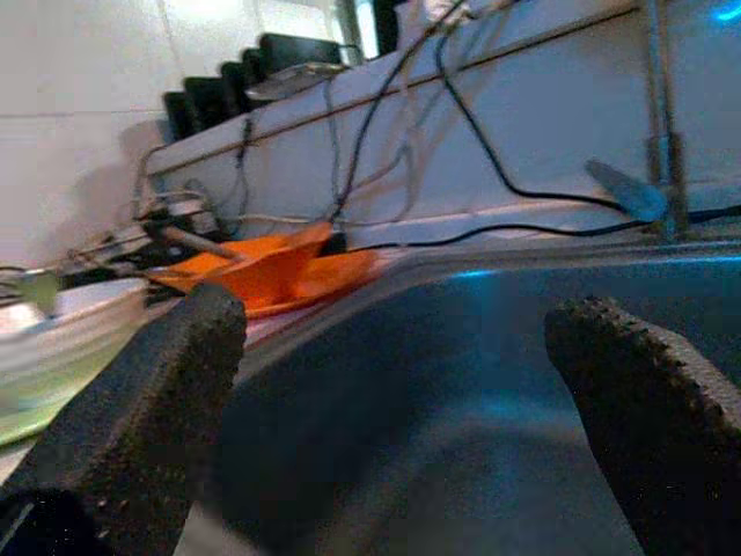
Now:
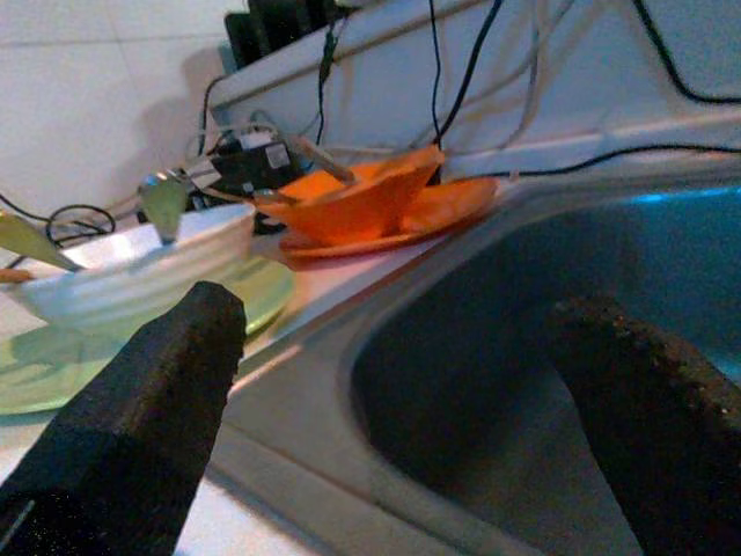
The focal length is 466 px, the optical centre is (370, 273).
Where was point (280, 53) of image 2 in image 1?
[208, 132]
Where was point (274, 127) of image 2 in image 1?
[205, 196]
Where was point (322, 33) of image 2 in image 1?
[243, 118]
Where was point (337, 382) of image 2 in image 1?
hidden
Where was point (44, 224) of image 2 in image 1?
out of view
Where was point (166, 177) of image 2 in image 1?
[40, 273]
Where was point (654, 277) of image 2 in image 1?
[501, 337]
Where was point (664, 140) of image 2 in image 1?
[513, 221]
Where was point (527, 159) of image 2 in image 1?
[413, 232]
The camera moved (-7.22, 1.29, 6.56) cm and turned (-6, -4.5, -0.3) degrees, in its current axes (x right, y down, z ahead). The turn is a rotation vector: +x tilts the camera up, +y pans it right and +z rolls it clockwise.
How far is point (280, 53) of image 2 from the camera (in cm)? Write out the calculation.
Same point in image 1: (208, 132)
Lens distortion: small
Corrected for the turn = (208, 132) rotated by (6, 4.5, 0.3) degrees = (244, 80)
Disparity in x = 244 - 280 = -36 px
Pixels from centre = 244 - 370 = -126 px
Depth = (focal length × move right - pixels from centre × move ahead) / disparity = (466 × (-7.22) - (-126) × 6.56) / (-36) = (-3364.52 - (-826.56)) / (-36) = -2537.96 / (-36) = 70.5 cm
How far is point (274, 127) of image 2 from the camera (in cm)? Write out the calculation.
Same point in image 1: (205, 196)
Lens distortion: small
Corrected for the turn = (205, 196) rotated by (6, 4.5, 0.3) degrees = (242, 147)
Disparity in x = 242 - 274 = -32 px
Pixels from centre = 242 - 370 = -128 px
Depth = (focal length × move right - pixels from centre × move ahead) / disparity = (466 × (-7.22) - (-128) × 6.56) / (-32) = (-3364.52 - (-839.68)) / (-32) = -2524.84 / (-32) = 78.9 cm
